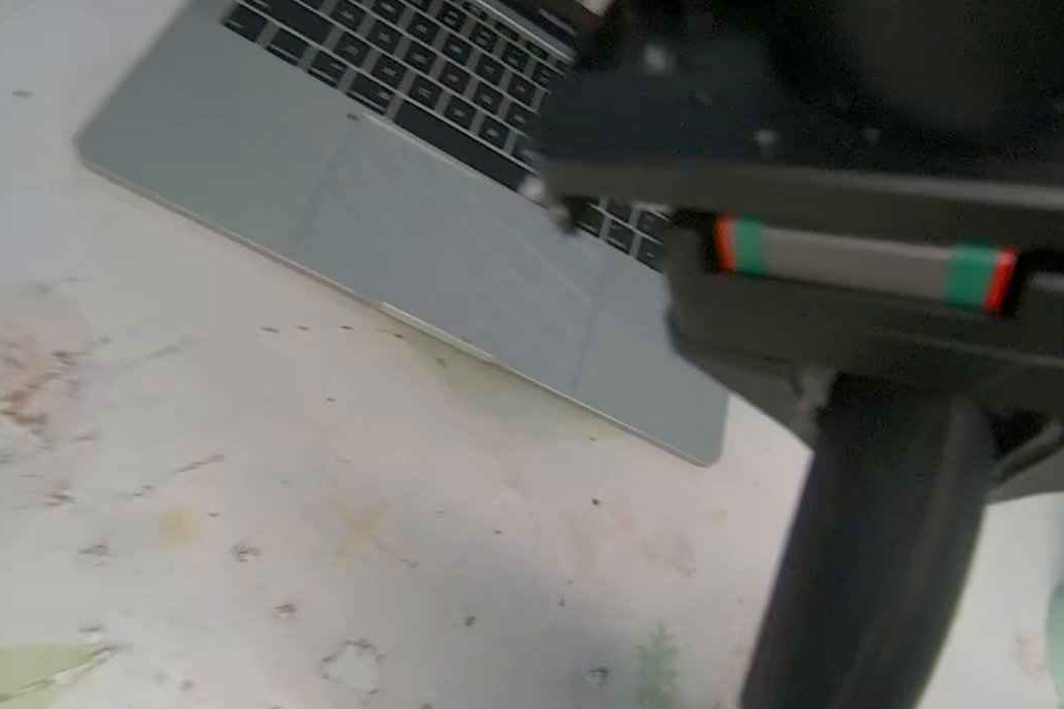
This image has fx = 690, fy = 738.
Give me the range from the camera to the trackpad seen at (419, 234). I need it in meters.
0.329 m
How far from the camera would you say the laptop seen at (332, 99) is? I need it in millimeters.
339 mm
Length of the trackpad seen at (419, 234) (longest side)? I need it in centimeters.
14.1 cm
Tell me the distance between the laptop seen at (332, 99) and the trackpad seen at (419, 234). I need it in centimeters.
8.0 cm
